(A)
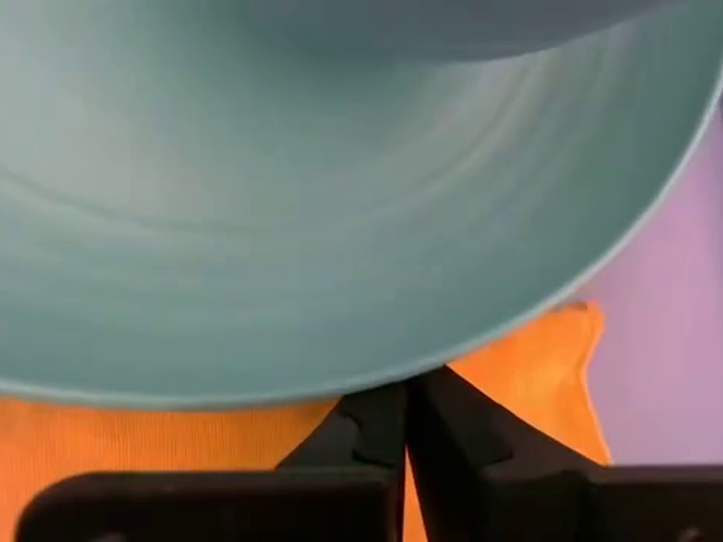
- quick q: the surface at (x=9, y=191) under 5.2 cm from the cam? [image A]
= Nope
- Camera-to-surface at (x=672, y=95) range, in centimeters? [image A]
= 12
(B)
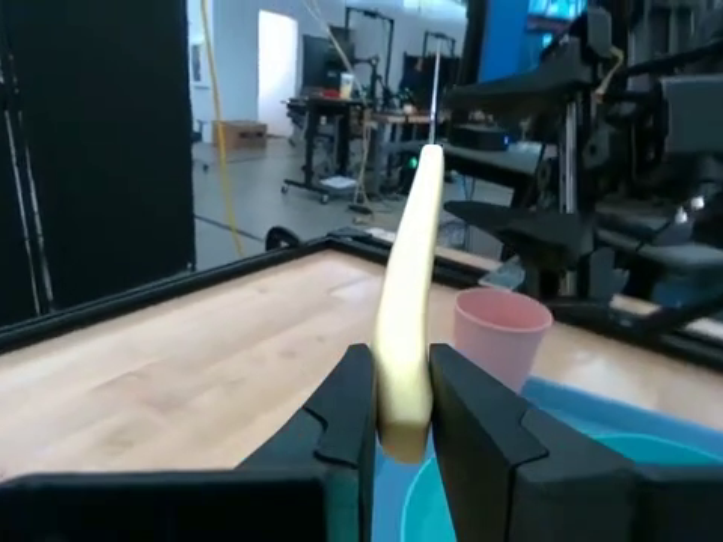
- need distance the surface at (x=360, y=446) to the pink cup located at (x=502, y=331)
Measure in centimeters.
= 33
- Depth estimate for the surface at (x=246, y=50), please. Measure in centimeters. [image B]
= 525
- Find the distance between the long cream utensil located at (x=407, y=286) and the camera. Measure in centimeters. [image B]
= 11
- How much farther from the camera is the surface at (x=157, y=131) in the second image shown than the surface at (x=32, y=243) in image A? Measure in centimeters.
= 248
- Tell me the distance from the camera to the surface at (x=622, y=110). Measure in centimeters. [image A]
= 12
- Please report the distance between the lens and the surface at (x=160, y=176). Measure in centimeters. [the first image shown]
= 11
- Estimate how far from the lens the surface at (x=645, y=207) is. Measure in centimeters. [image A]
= 11
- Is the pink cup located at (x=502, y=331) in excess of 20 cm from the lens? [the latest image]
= Yep
